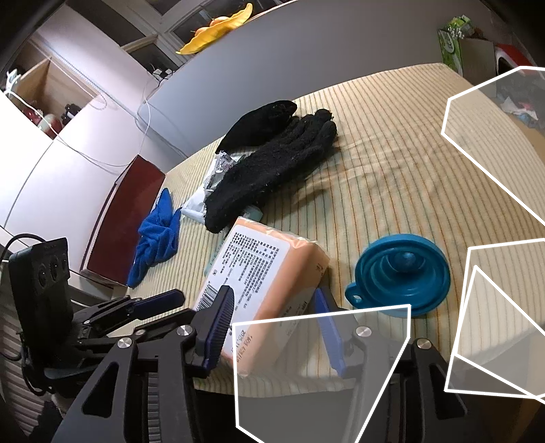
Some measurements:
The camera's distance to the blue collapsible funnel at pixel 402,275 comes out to 5 in.
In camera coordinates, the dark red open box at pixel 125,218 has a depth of 15 in.
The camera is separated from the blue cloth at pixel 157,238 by 12 in.
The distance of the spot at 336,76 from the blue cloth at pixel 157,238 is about 27 in.
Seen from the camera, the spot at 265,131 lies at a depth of 11 in.
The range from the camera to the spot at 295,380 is 6 in.
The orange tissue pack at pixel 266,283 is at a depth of 6 in.
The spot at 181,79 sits 20 in from the camera.
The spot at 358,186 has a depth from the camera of 7 in.
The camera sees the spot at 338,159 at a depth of 8 in.
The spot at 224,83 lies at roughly 22 in from the camera.
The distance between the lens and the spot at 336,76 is 20 in.
